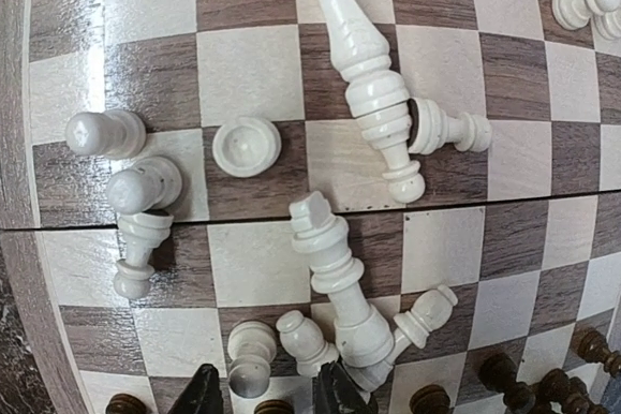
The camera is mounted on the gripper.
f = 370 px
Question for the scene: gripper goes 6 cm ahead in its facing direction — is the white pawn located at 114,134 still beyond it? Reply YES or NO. NO
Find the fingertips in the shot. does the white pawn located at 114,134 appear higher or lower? higher
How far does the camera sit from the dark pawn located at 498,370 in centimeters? about 11.3 cm
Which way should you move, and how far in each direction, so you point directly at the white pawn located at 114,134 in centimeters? 4.0 cm to the left, 6.3 cm up
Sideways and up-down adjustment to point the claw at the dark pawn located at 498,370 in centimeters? 8.9 cm to the right, 2.3 cm down
